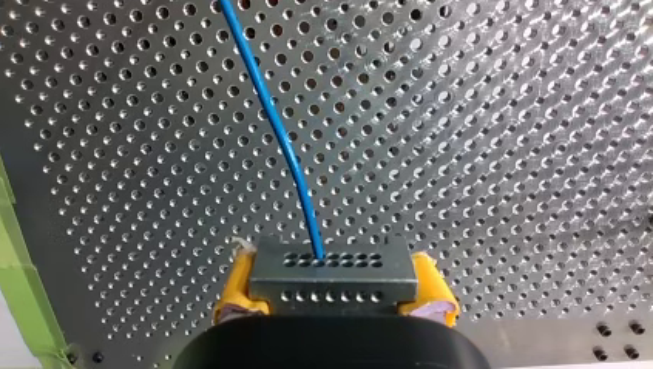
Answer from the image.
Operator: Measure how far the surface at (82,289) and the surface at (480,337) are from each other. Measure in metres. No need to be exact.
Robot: 0.38 metres
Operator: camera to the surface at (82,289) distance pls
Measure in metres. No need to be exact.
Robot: 0.44 metres
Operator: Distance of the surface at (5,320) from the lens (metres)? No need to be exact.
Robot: 0.47 metres
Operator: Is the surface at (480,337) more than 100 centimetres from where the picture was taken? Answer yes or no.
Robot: no
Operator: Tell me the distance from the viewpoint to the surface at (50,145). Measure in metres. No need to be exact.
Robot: 0.39 metres
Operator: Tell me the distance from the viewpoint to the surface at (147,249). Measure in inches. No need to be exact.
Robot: 17 inches
